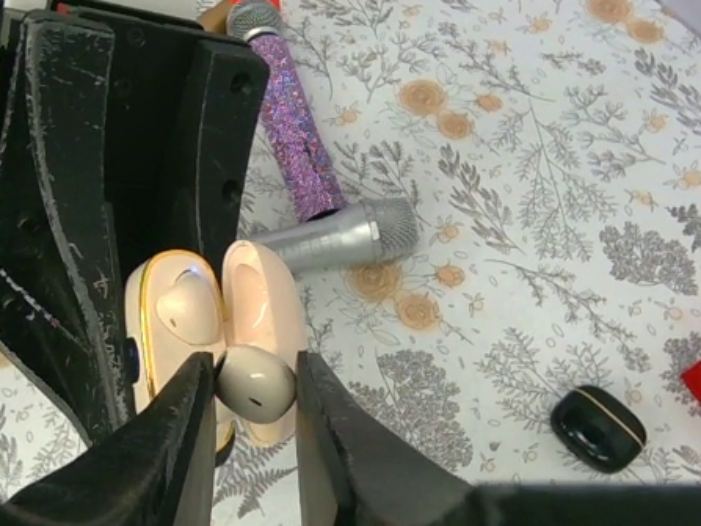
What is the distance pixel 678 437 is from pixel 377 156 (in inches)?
11.63

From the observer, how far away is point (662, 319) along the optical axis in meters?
0.503

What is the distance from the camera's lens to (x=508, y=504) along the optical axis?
3.3cm

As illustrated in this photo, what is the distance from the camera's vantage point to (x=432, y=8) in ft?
2.158

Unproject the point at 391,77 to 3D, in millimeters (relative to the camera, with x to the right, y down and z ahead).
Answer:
(33, -163, 614)

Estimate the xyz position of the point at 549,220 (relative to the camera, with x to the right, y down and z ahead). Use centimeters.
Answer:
(14.9, -3.2, 54.2)

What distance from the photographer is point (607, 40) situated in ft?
2.098

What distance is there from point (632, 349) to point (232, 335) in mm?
389

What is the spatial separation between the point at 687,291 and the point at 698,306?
0.043 ft

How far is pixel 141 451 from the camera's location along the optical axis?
0.086 m

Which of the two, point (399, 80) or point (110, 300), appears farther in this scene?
point (399, 80)

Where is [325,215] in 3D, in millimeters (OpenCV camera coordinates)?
(-20, -35, 505)

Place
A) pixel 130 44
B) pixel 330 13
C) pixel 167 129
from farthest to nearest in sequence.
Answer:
1. pixel 330 13
2. pixel 167 129
3. pixel 130 44

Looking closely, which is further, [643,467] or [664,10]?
[664,10]

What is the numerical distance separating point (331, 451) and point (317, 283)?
42.1cm

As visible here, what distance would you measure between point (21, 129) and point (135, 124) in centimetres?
3.5

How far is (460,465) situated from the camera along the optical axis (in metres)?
0.447

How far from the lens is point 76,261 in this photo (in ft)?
0.559

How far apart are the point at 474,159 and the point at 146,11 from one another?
40.4 centimetres

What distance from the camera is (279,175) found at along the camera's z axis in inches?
21.96

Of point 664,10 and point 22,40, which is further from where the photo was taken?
point 664,10

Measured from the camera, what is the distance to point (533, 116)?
593 millimetres

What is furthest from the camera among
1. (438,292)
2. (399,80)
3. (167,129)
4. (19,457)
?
(399,80)
